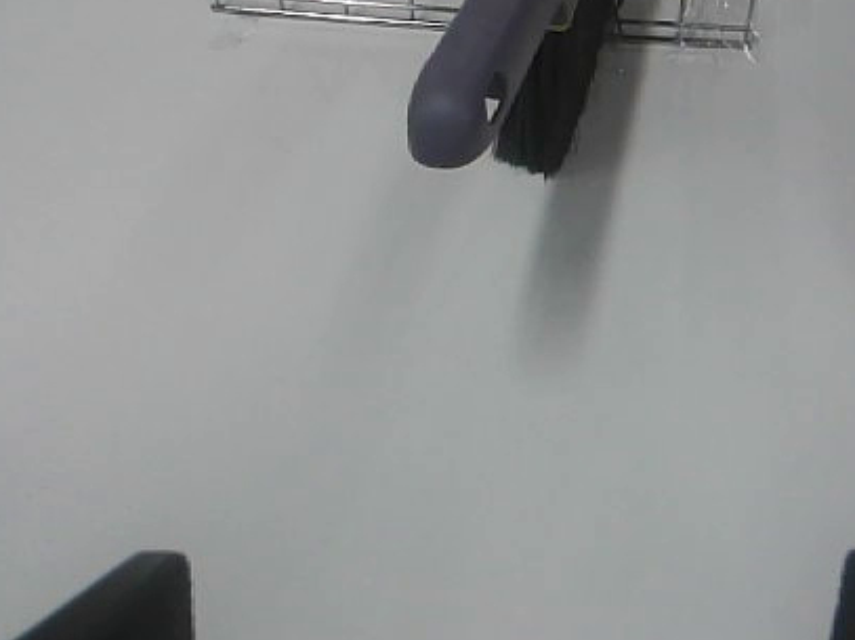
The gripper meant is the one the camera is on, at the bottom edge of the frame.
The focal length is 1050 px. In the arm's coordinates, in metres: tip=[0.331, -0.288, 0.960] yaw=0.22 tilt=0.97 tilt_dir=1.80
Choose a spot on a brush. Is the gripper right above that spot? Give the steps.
Brush: pixel (532, 11)
Spot straight below the gripper: below the image
Offset right in the image ≈ 0.010 m
Offset up in the image ≈ 0.265 m
Image right, in the arm's axes = (cos(yaw), sin(yaw)) = (cos(0.22), sin(0.22)) = (0.976, 0.218)
Image up, in the arm's axes = (-sin(yaw), cos(yaw)) = (-0.218, 0.976)
Move = offset right × image right + offset up × image up = 0.010 × (0.976, 0.218) + 0.265 × (-0.218, 0.976) = (-0.048, 0.261) m
New position = tip + move = (0.331, -0.288) + (-0.048, 0.261) = (0.283, -0.027) m
Length of the move = √((-0.048)² + 0.261²) = 0.265 m
Lined up (within 0.02 m)? 0.265 ≥ 0.02, so no
